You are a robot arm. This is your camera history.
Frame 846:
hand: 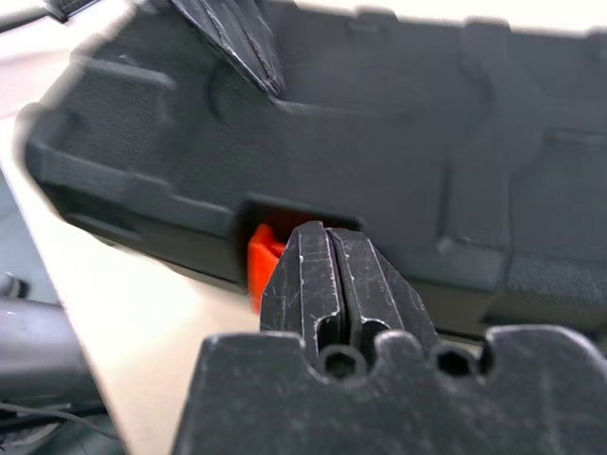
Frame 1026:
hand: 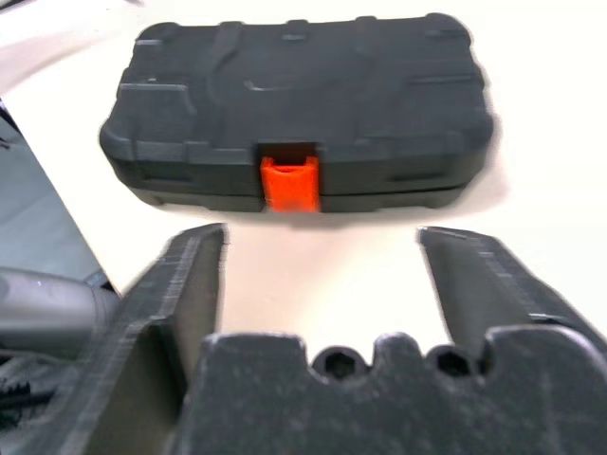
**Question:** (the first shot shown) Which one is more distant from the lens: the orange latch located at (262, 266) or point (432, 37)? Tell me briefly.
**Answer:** It would be point (432, 37).

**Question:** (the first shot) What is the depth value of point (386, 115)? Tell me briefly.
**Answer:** Depth: 12.9 cm.

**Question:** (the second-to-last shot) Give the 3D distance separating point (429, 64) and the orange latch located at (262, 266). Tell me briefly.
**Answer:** Straight line: 10.0 cm.

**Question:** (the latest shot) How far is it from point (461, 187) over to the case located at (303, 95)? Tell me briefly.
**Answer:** approx 10.7 cm

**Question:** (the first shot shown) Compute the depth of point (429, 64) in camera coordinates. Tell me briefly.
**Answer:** Roughly 14.4 cm from the viewpoint.

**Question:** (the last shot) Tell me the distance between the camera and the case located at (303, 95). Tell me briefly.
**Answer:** About 22.6 cm.

